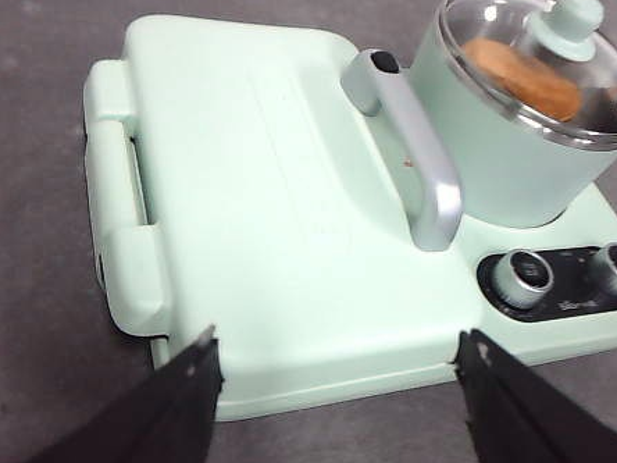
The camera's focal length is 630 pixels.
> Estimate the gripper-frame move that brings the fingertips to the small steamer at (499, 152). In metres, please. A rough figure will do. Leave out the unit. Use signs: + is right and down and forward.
[0.10, 0.04, 0.27]
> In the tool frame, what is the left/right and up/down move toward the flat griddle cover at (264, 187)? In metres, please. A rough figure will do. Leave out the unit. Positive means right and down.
[-0.04, 0.04]
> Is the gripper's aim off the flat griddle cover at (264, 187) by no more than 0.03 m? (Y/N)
N
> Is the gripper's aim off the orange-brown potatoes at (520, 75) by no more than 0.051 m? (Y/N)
N
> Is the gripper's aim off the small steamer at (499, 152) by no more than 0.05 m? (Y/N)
N
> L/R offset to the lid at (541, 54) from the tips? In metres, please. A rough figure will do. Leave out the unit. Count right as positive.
0.13
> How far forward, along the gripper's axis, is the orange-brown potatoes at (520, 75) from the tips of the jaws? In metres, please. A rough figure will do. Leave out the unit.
0.31
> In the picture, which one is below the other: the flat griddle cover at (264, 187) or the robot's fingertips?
the robot's fingertips
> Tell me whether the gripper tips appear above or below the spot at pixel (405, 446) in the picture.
above
